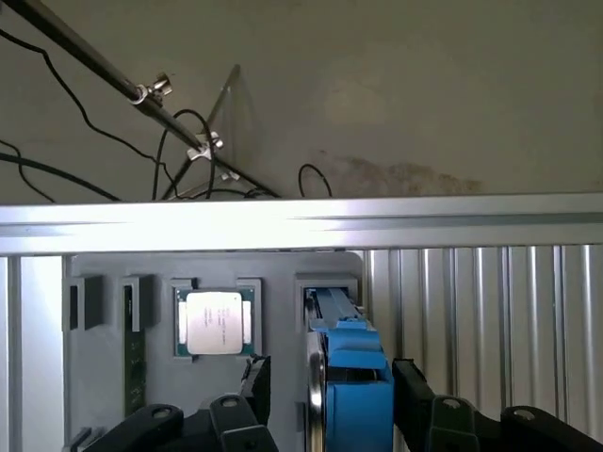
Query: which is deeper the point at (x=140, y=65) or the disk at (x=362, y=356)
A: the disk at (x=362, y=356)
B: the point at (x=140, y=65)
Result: B
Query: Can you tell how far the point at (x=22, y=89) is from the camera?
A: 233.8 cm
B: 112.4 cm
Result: B
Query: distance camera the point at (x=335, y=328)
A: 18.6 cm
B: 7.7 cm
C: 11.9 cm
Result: C
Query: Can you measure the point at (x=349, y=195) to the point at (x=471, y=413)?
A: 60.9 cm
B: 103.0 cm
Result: B
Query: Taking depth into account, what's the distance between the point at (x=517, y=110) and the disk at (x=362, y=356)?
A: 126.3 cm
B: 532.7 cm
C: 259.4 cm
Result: A
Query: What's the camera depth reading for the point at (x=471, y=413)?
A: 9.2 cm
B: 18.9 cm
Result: A
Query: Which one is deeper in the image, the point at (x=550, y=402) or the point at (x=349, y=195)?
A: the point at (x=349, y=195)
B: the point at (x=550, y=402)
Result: A
